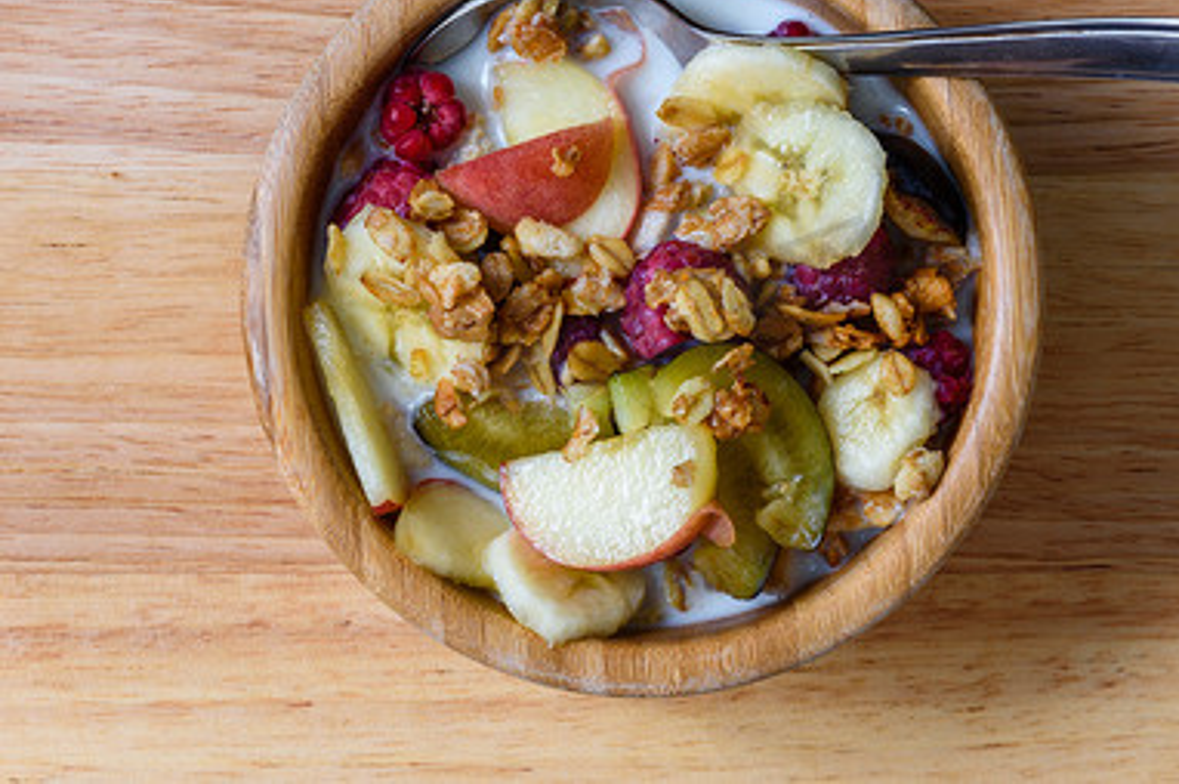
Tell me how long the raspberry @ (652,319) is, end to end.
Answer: 2.3cm.
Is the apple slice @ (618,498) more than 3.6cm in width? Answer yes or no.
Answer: No.
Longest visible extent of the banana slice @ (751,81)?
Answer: 3.3cm.
